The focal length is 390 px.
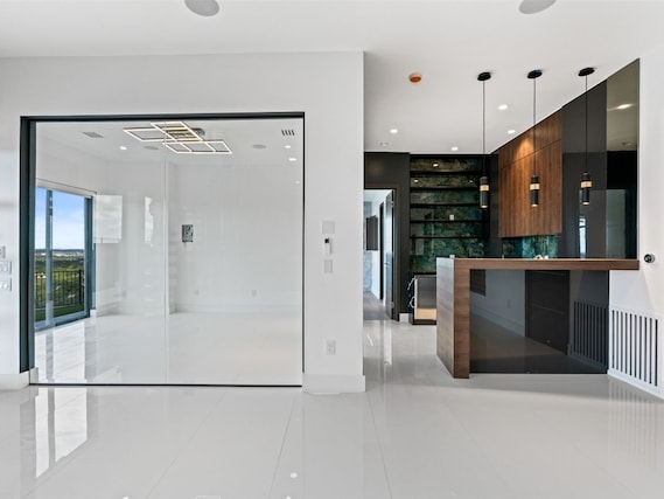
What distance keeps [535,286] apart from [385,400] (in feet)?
6.33

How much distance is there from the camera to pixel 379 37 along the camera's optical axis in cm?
322

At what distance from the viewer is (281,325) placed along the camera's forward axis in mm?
3706

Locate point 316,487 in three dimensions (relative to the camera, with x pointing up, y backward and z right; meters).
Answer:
(-1.24, -2.03, -0.08)

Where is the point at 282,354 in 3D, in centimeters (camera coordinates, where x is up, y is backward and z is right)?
(-100, -371, -47)

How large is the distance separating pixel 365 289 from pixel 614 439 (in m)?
8.38

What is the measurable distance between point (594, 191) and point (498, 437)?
2.84 m

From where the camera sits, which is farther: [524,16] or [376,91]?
[376,91]

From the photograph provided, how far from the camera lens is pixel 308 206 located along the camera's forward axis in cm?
346

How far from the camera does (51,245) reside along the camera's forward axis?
3.74 m

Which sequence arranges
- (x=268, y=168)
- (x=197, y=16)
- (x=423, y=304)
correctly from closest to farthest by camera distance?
(x=197, y=16), (x=268, y=168), (x=423, y=304)

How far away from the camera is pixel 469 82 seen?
13.4ft

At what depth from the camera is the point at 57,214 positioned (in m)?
3.73

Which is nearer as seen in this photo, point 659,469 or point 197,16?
point 659,469

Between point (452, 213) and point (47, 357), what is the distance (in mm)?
6109

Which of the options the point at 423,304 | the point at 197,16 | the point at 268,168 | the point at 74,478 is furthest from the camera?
the point at 423,304

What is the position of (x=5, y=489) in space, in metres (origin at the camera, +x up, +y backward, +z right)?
(-1.24, -2.00, -1.69)

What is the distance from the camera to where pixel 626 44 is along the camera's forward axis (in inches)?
132

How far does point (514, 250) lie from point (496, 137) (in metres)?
1.91

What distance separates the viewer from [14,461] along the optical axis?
226cm

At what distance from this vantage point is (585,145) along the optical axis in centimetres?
431

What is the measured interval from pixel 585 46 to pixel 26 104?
16.4 feet

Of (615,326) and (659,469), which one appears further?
(615,326)
